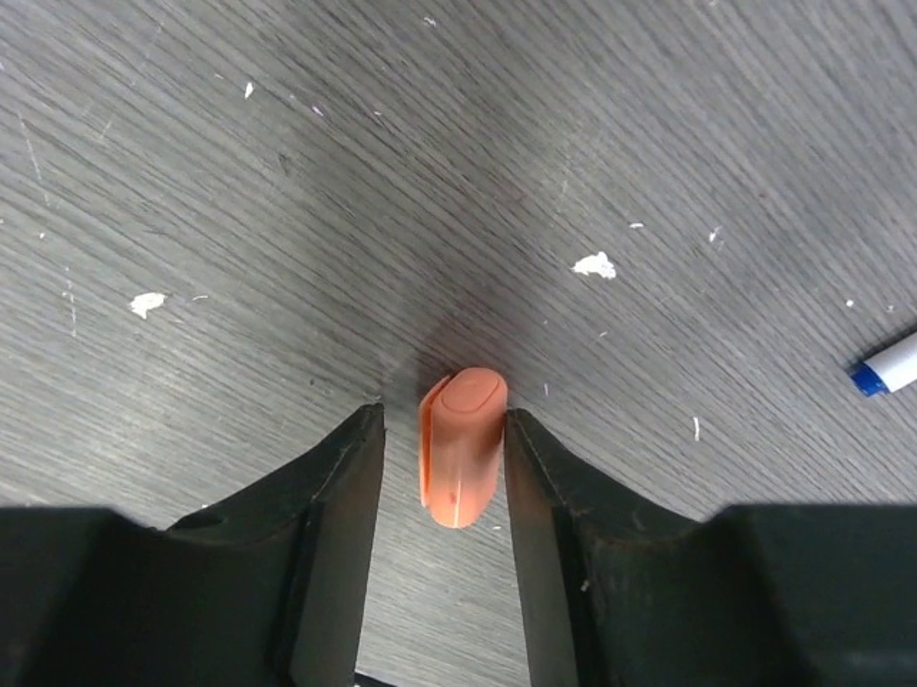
Query: Does the blue-ended pen appear on the right-hand side relative to the gripper?
Result: Yes
Query: how much do we shift the wrist sideways to center the fingers on the orange cap
In centimetres, please.
Result: 0.5 to the right
Query: How far does the hand need to go straight ahead to be even with the blue-ended pen? In centimetres, please. Digits only.
Result: 0.6
